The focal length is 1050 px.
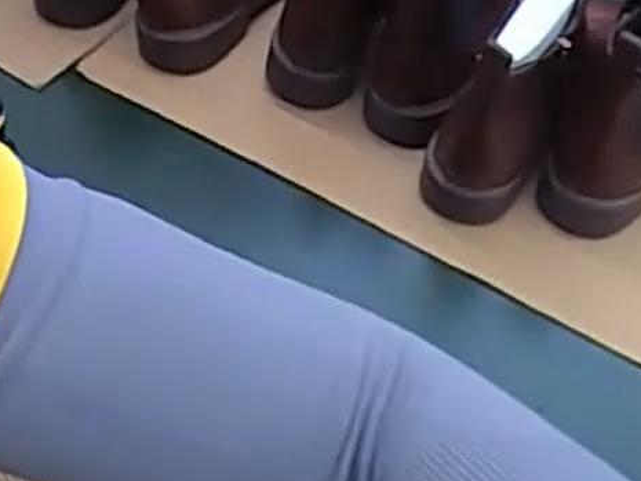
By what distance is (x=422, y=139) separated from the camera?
0.787 metres

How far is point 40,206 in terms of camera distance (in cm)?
27.5

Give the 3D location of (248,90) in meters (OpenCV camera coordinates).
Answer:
(-0.057, -0.119, 0.841)

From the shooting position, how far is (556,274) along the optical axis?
0.734 m

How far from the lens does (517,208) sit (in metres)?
0.768

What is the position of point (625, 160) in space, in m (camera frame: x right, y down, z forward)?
(0.206, -0.054, 0.722)

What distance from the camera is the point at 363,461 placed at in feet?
0.939

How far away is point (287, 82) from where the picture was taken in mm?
809

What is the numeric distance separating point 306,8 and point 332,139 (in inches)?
3.96

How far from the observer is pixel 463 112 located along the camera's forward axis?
756 mm

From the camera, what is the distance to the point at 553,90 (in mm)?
710

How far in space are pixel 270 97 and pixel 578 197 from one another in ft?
0.823

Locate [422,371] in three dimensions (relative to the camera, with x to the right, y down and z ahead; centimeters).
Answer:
(2.9, 3.8, 30.1)

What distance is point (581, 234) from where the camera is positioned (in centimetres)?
75.6
